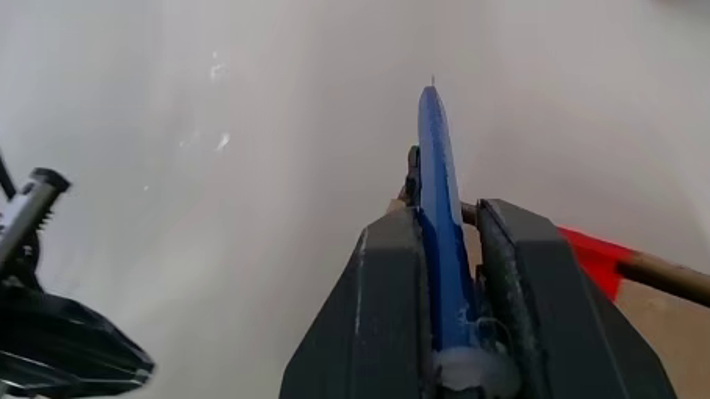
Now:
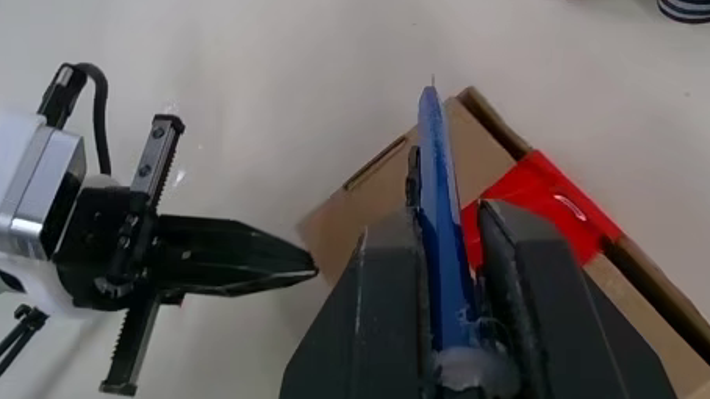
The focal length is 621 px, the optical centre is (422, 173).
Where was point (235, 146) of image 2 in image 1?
[285, 116]
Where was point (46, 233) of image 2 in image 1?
moved
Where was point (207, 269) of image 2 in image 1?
moved
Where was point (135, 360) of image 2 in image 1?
moved
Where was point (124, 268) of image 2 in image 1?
moved
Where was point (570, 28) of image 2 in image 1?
[653, 28]
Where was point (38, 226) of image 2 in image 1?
moved
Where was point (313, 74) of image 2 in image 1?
[371, 48]
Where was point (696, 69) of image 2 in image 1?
out of view
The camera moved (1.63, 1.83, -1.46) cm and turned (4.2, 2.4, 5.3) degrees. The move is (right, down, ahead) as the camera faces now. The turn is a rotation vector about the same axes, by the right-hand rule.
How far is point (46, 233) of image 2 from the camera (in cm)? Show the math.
In image 1: it moved, so can't triangulate
Depth ≈ 21.8 cm
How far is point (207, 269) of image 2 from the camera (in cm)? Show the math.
In image 1: it moved, so can't triangulate
Depth ≈ 25.6 cm
